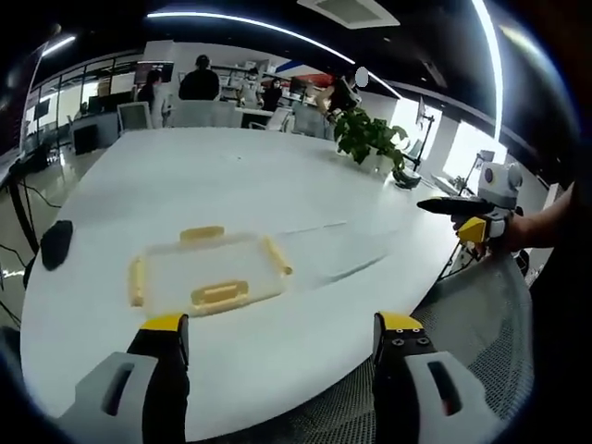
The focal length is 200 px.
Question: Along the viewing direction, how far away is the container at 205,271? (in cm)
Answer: ~21.8 cm

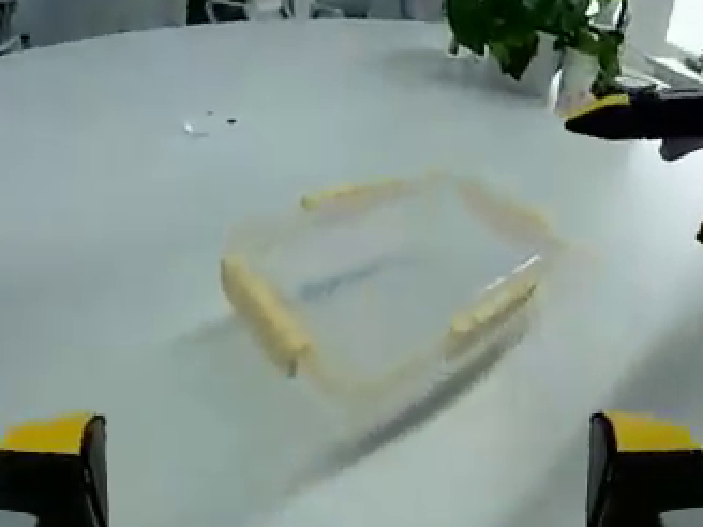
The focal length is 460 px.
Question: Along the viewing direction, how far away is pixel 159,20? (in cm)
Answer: ~118.4 cm

